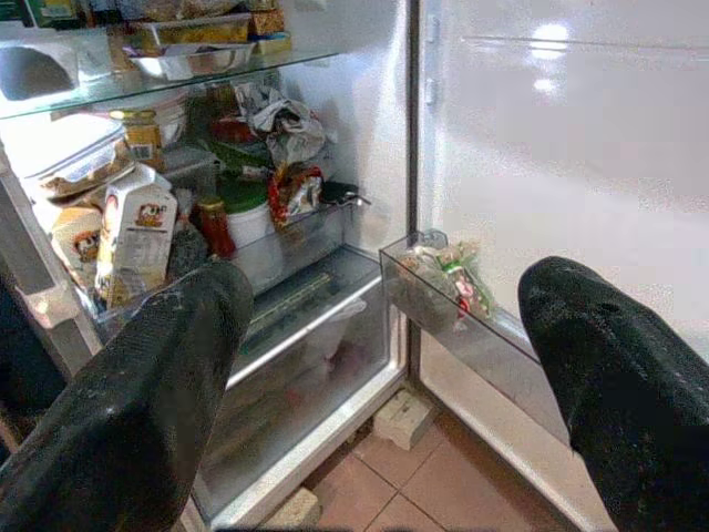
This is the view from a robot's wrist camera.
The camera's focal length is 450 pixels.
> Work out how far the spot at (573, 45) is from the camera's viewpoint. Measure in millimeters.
The depth is 469 mm.
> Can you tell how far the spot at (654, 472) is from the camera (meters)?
0.060 m or so.
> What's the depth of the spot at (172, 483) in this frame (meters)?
It's about 0.066 m away.
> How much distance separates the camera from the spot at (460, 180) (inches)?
Maybe 25.2 in.
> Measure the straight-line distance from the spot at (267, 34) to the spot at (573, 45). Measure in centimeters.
The distance is about 49.0 cm.
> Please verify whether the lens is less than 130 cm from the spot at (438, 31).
Yes
